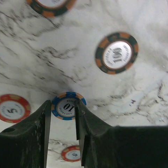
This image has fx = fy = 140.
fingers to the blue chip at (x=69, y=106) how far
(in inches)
0.3 inches
